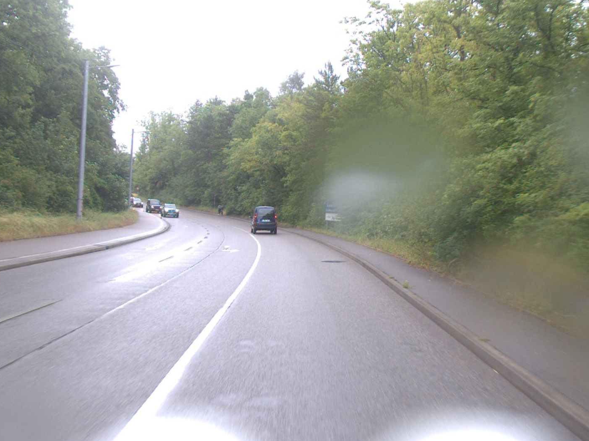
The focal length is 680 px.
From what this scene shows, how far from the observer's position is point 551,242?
460 inches

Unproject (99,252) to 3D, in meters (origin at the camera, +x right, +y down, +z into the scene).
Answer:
(-7.04, 1.08, 24.68)

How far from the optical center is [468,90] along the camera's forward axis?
1886cm

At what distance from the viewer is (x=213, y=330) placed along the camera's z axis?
8847mm

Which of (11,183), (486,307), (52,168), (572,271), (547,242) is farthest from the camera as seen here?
(52,168)

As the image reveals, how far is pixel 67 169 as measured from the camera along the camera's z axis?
40.6m

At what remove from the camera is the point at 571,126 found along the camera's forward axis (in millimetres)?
13958

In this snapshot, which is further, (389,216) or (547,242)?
(389,216)

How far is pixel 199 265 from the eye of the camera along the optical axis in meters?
19.7

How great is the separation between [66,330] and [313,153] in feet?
151

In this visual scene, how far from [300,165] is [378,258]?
36.0 meters

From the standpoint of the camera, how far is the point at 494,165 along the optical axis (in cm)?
1464

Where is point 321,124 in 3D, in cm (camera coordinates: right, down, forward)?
(209, -696, 5101)

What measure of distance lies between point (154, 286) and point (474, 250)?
277 inches

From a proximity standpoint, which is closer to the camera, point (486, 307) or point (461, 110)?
point (486, 307)

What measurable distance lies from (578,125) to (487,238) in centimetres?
307

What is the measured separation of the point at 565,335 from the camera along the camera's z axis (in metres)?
7.82

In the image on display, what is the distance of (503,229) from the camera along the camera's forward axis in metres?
14.7

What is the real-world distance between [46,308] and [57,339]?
242 centimetres

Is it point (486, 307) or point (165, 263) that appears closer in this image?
point (486, 307)

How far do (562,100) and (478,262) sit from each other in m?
4.56

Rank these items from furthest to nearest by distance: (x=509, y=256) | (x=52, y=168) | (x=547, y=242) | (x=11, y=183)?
(x=52, y=168)
(x=11, y=183)
(x=509, y=256)
(x=547, y=242)

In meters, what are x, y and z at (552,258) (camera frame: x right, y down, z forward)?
(4.31, 0.60, 11.15)
